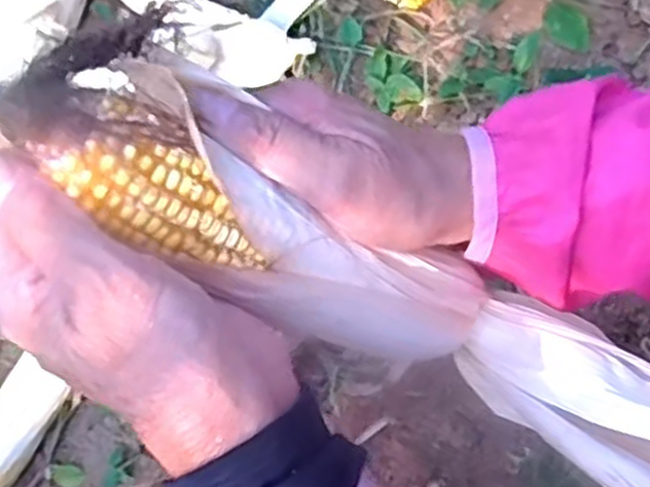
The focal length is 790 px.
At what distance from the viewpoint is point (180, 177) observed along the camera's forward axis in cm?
27.0

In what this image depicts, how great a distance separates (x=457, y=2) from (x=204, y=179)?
570 millimetres

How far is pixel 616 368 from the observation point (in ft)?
1.064

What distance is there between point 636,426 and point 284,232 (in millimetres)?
161

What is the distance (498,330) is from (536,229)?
75 mm

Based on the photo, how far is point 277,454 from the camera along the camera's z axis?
24.9 centimetres

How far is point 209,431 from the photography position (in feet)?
0.799

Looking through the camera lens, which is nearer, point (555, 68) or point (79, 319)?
point (79, 319)

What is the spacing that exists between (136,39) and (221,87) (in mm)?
38

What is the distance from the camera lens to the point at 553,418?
328 millimetres

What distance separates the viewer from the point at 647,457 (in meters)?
0.312

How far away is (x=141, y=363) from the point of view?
0.788 ft

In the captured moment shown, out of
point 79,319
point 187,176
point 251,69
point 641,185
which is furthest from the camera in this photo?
point 251,69

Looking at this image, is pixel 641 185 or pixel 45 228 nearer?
pixel 45 228

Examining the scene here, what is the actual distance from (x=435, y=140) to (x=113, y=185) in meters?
0.126

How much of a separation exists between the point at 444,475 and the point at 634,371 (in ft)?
1.226

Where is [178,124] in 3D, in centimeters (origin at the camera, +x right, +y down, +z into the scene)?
(-4.9, -4.0, 27.8)

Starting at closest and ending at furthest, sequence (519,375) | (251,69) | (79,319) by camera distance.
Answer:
1. (79,319)
2. (519,375)
3. (251,69)

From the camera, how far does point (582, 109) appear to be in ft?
1.009

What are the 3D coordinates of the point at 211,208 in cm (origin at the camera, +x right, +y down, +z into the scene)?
(-3.8, -1.2, 27.6)

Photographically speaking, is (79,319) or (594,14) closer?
(79,319)

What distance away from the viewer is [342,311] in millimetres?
320

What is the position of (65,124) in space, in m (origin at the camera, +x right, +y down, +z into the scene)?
(-0.079, -0.036, 0.253)
